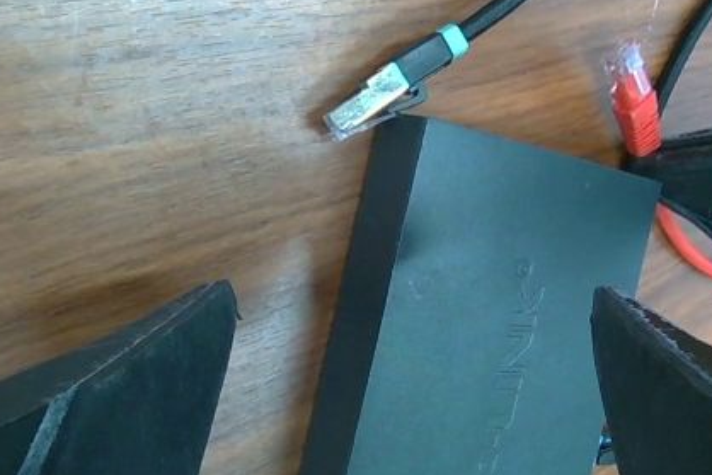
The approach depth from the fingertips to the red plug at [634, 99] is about 87mm.
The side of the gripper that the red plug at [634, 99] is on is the right.
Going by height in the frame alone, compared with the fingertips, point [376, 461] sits lower.
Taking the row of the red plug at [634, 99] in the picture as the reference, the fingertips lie below it.
